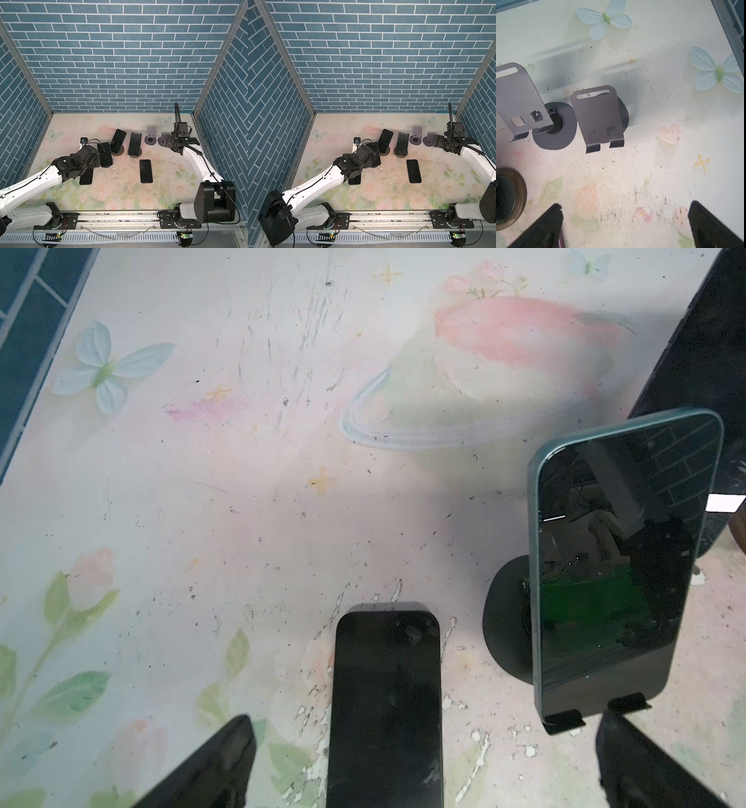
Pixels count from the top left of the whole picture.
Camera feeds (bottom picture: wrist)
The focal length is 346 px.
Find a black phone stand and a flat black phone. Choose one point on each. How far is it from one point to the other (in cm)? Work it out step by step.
Black phone stand: pixel (508, 623), depth ≈ 24.2 cm
Flat black phone: pixel (387, 699), depth ≈ 22.5 cm
Gap in the image plane ≈ 9.3 cm
Depth gap = 24.2 - 22.5 = 1.7 cm
Total distance = sqrt(gap in the image plane^2 + depth gap^2) = sqrt(9.3^2 + 1.7^2) = 9.5 cm
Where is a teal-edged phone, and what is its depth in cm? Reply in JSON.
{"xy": [621, 565], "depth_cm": 14.4}
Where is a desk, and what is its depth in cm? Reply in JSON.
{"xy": [209, 458], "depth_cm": 30.2}
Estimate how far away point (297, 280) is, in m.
0.36
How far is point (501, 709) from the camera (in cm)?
22.7
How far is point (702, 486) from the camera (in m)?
0.13
